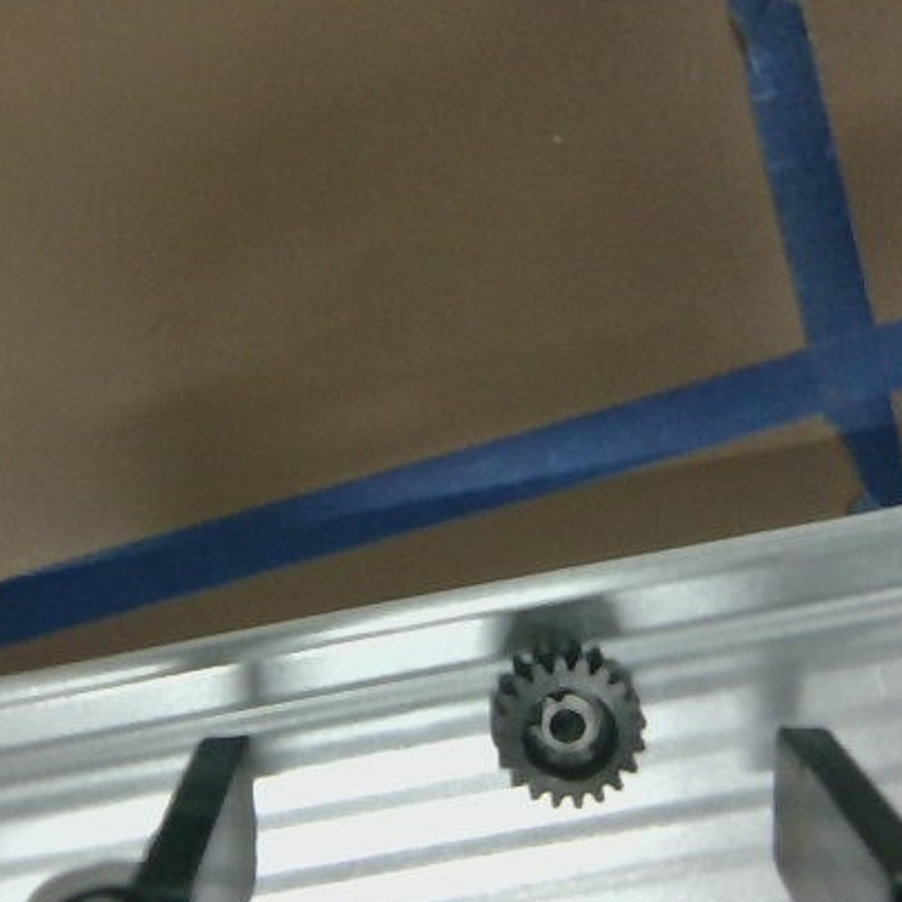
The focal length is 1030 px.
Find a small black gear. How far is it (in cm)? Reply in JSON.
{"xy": [569, 723], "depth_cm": 14.6}
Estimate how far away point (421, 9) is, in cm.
14.3
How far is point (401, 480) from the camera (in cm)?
15.2
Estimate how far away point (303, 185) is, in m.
0.15
